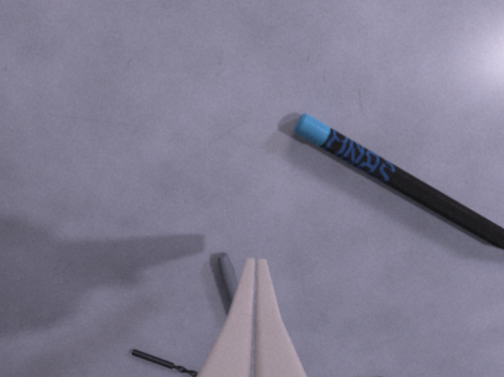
Looking down the gripper's axis, the fingertips are behind the plug by 2.4 centimeters.
Between the pencil and the drill bit, the end-of-arm tool is nearest to the pencil.
Aligning the TCP with the spot at pixel (440,359) requires a shift to the right.
Taken left-right from the claw, the plug is located 1.5 centimeters left.
The remaining forward travel before the fingers are even with the spot at pixel (440,359) is 3.2 centimeters.
I need to move sideways to line up with the spot at pixel (99,45), and the move is 6.7 centimeters left.
Only counting the approach direction, the spot at pixel (99,45) is forward of the fingertip plane by 3.1 centimeters.
